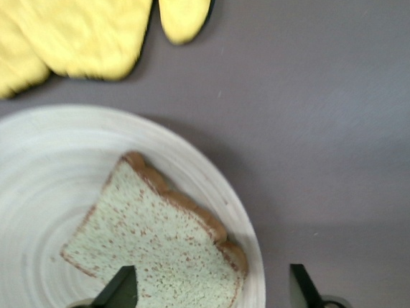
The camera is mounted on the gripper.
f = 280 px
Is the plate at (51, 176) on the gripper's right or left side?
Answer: Left.
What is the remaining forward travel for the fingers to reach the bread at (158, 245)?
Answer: 6.6 cm.
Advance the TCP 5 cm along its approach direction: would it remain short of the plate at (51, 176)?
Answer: Yes.
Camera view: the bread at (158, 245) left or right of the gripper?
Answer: Left.
